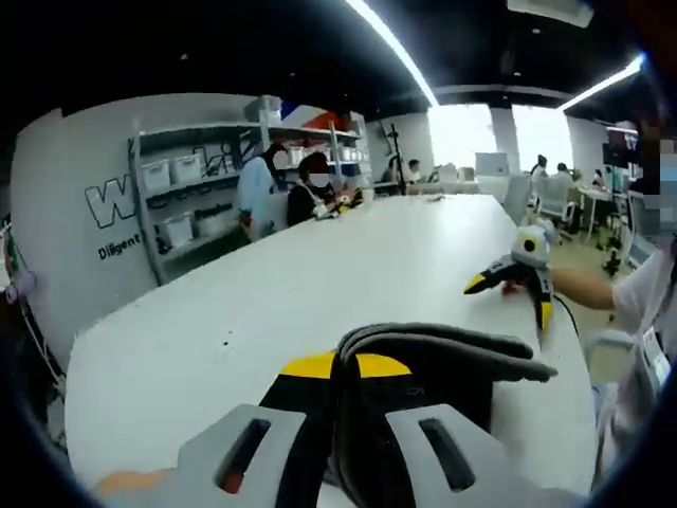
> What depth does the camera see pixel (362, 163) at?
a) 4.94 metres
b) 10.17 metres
a) 4.94 metres
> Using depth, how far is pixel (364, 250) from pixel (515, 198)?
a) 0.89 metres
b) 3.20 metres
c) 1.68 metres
a) 0.89 metres
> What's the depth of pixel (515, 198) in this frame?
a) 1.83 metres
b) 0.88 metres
b) 0.88 metres
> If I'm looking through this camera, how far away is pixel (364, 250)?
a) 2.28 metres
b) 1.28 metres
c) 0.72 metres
c) 0.72 metres
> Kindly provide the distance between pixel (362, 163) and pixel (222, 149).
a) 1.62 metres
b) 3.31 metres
b) 3.31 metres
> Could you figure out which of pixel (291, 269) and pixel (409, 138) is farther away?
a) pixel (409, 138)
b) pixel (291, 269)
a) pixel (409, 138)
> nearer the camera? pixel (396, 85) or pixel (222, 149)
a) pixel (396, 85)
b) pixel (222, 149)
b) pixel (222, 149)
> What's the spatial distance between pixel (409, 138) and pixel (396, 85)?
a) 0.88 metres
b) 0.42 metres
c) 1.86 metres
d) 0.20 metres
c) 1.86 metres
